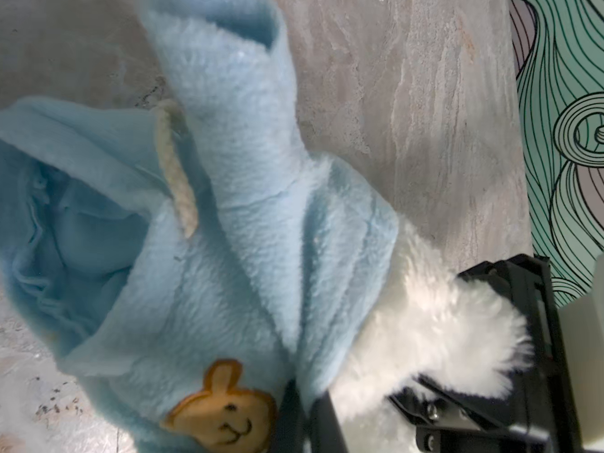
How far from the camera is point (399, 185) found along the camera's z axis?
31.4cm

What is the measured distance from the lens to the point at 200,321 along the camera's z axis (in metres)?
0.08

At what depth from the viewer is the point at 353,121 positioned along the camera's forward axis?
0.27 metres

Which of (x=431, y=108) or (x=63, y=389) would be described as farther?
(x=431, y=108)

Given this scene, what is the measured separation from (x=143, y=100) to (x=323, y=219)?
14.2 centimetres

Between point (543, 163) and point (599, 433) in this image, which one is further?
point (543, 163)

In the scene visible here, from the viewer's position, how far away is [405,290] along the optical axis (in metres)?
0.09

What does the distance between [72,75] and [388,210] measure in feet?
0.54

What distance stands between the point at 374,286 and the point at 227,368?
1.79 inches

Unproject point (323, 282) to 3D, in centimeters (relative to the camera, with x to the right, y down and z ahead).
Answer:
(0.6, 1.4, 8.4)

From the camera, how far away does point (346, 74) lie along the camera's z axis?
0.860 ft

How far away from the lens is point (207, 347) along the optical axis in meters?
0.08

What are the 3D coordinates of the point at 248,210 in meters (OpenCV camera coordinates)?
(-0.013, -0.004, 0.076)

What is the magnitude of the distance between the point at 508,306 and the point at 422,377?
0.142 ft

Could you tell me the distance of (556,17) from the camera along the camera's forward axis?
482 mm

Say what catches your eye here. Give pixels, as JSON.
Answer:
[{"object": "hood hollow open", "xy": [70, 243]}]

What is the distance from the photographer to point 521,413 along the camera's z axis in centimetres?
11.5

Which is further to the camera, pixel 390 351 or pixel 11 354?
pixel 11 354
